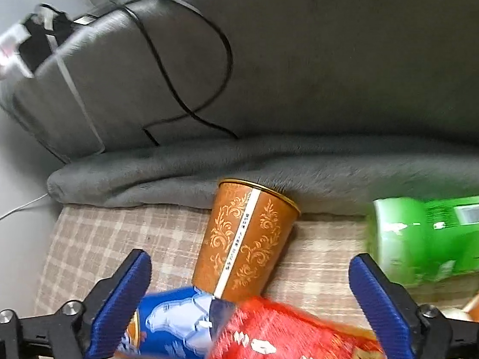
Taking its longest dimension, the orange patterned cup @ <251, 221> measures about 85 mm.
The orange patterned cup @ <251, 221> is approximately 58 mm in width.
